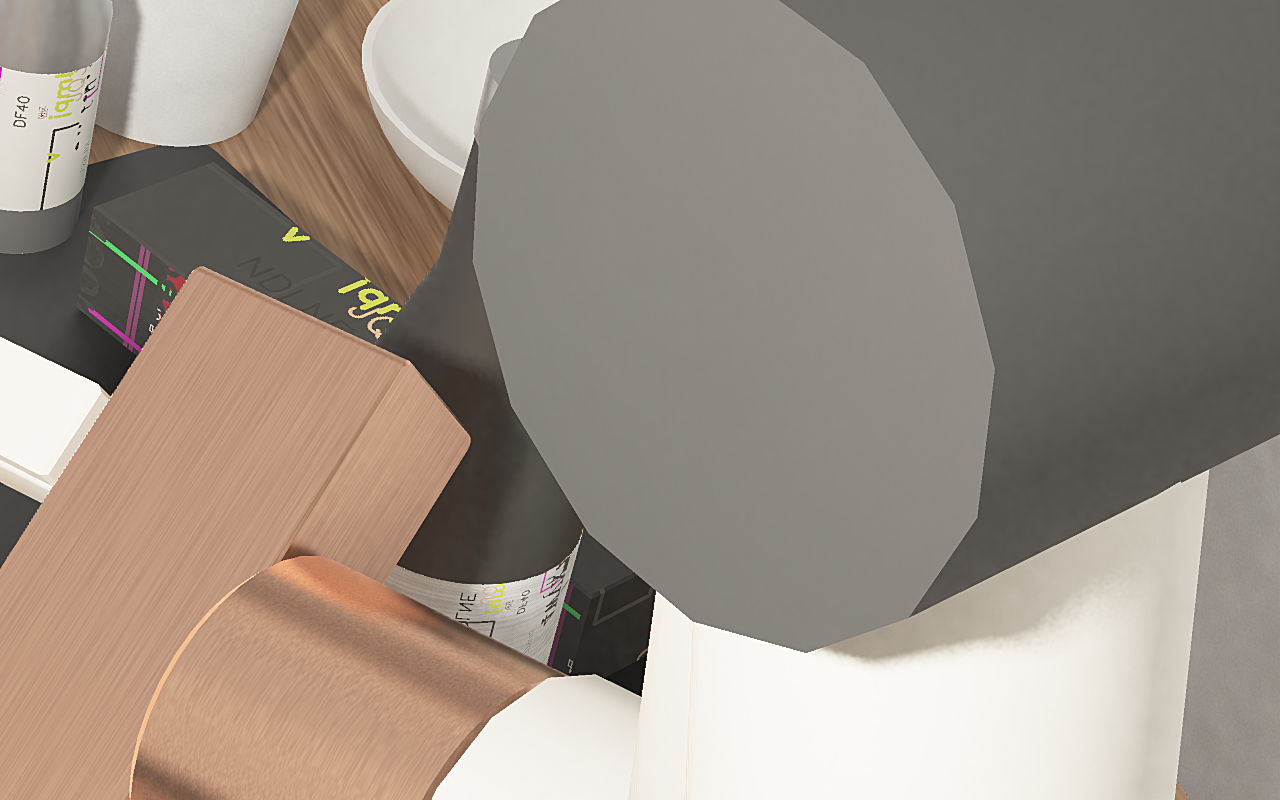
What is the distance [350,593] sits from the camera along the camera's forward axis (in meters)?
0.813

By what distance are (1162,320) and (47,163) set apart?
0.645 m

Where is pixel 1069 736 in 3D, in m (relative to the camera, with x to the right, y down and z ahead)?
(0.063, 0.050, 0.620)

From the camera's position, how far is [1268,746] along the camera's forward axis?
1334mm

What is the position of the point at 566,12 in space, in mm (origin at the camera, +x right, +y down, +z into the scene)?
(-10, -54, 589)

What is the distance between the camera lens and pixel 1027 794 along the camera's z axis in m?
0.622

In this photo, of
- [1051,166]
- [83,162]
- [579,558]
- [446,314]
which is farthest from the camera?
[83,162]

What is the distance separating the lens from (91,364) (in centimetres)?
115.5

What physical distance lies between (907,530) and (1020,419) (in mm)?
24

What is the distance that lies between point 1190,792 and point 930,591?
823 mm

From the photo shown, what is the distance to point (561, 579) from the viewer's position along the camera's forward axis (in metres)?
0.950

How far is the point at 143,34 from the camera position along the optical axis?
47.97 inches

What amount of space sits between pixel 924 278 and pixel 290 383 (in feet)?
1.011

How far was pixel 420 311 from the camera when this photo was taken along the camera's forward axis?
916 millimetres

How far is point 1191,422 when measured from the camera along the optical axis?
0.594 metres

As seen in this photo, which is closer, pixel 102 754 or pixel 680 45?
pixel 680 45

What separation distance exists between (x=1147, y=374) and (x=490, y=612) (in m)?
0.378

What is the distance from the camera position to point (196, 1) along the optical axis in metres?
1.209

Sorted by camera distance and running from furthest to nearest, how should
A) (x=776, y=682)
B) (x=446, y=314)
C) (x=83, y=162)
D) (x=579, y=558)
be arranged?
(x=83, y=162) > (x=579, y=558) > (x=446, y=314) > (x=776, y=682)

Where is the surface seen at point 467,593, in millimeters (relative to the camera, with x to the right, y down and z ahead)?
(-38, 43, 933)

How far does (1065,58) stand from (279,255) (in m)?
0.603

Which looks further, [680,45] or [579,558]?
[579,558]

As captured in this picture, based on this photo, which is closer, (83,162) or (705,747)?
(705,747)
